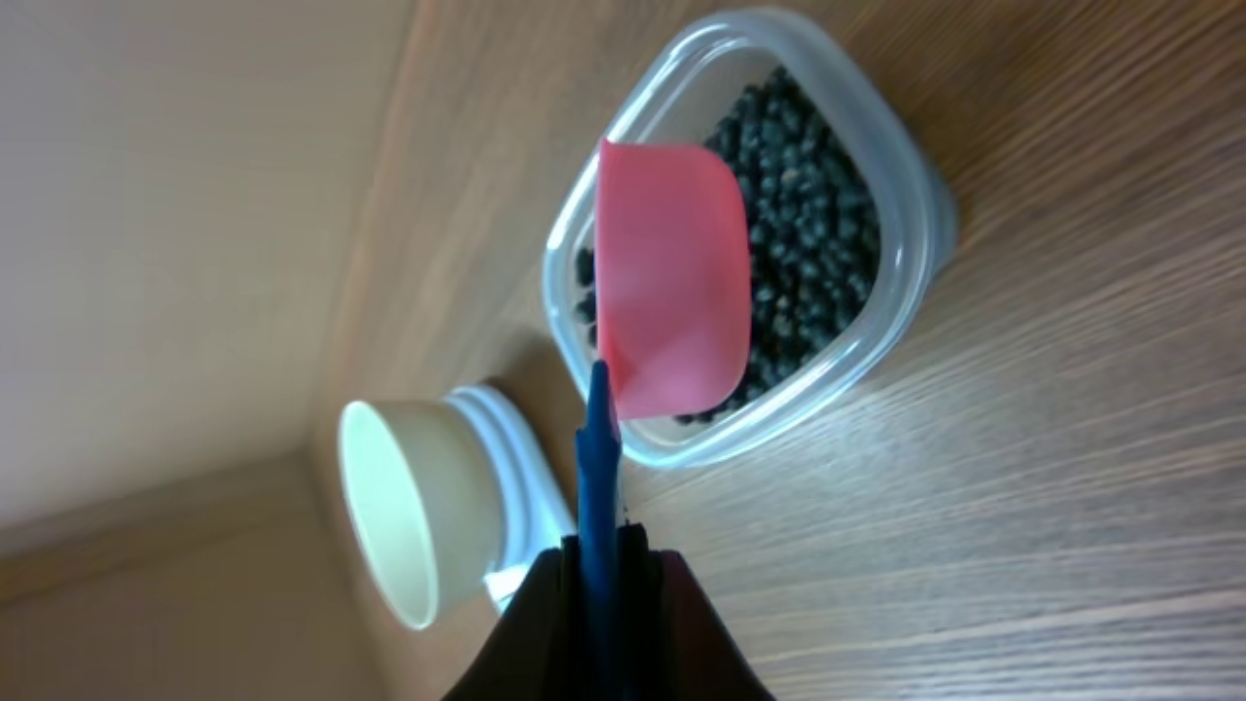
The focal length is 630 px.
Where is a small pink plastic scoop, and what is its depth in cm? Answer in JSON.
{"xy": [672, 226], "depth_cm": 13.6}
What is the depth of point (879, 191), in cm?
16.0
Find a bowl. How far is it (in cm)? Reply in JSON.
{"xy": [742, 41], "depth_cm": 18.4}
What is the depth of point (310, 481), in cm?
114.1
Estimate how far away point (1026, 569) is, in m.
0.218
